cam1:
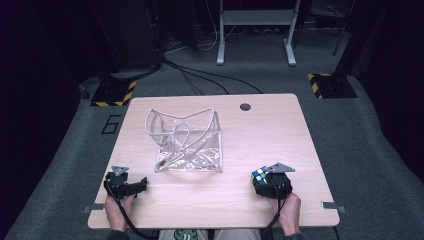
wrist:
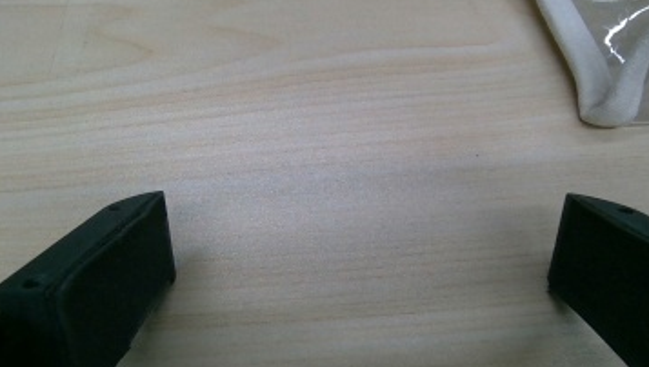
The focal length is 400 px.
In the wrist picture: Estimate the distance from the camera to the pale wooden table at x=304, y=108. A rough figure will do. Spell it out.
twelve centimetres
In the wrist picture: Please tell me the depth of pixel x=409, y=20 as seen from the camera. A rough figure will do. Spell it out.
fourteen centimetres
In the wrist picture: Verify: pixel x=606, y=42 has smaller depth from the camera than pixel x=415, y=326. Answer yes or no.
no
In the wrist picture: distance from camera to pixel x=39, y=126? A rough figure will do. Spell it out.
twelve centimetres
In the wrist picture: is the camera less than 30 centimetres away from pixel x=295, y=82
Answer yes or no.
yes
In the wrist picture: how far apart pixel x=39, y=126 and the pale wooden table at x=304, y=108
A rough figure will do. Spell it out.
eight centimetres
